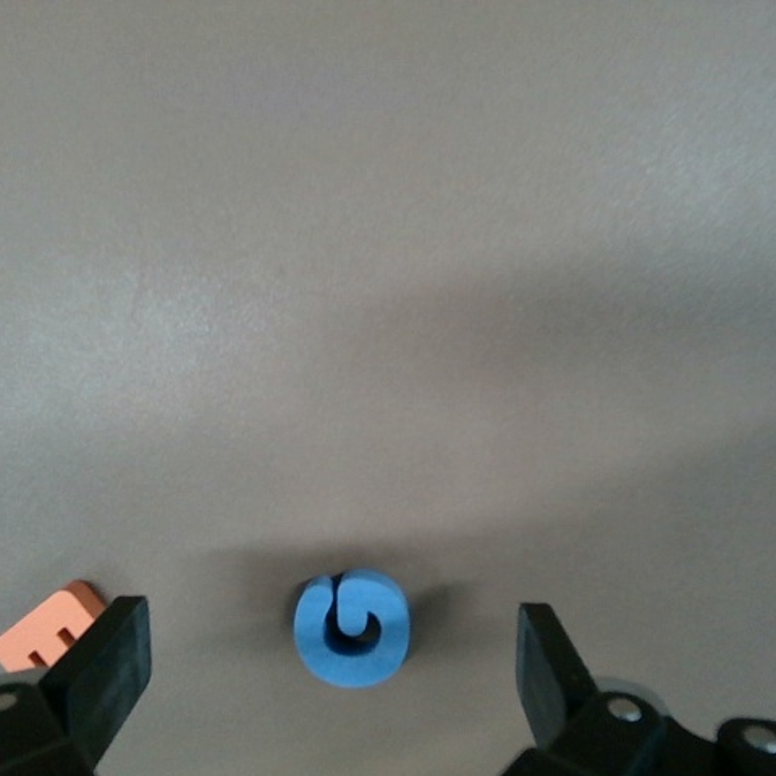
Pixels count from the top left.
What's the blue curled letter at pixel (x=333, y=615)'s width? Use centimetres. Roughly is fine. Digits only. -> 3
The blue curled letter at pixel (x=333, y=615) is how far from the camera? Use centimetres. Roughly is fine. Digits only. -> 18
